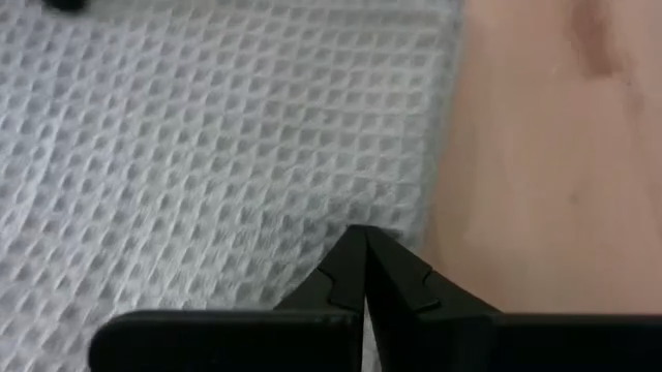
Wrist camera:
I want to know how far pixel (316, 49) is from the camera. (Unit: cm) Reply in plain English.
The z-distance from the camera to pixel (316, 49) is 12.2cm.
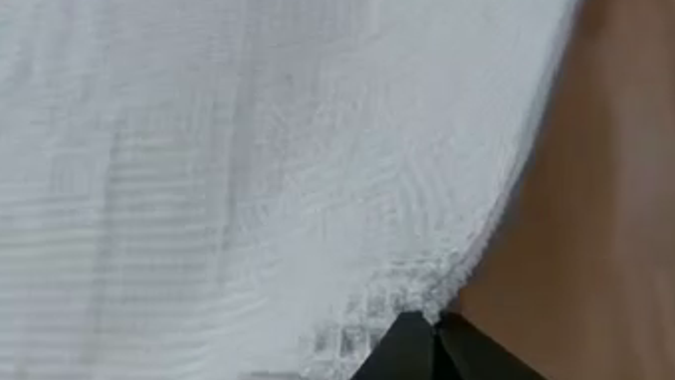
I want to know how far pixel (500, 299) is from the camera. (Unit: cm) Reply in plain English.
The z-distance from the camera to pixel (500, 299) is 25.1cm.
